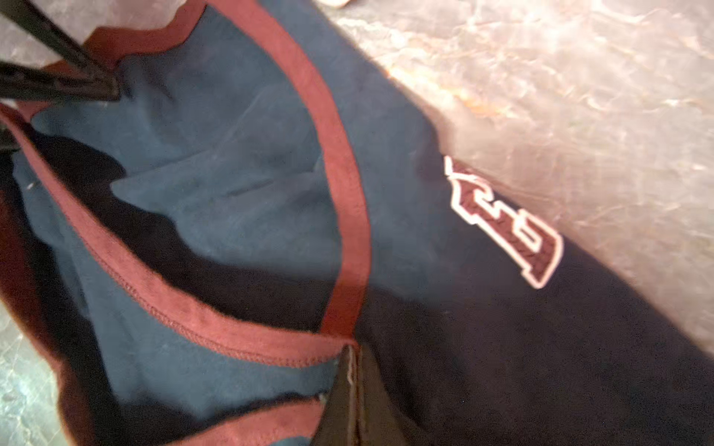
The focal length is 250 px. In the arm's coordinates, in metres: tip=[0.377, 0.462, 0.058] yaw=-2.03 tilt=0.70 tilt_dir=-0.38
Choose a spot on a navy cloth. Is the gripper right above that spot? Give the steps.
Navy cloth: pixel (192, 163)
Spot straight below the gripper: (354, 342)
Error right in the picture ≈ -0.088 m
Error up in the picture ≈ 0.087 m
Picture right, in the arm's axes = (cos(yaw), sin(yaw)) = (cos(-2.03), sin(-2.03)) = (-0.443, -0.896)
Picture up, in the arm's axes = (-sin(yaw), cos(yaw)) = (0.896, -0.443)
Move = error right × picture right + error up × picture up = -0.088 × (-0.443, -0.896) + 0.087 × (0.896, -0.443) = (0.117, 0.040) m
Goal = tip + move = (0.377, 0.462) + (0.117, 0.040) = (0.494, 0.502) m
Length of the move = √(0.117² + 0.040²) = 0.124 m
Lined up (within 0.02 m)? 0.124 ≥ 0.02, so no
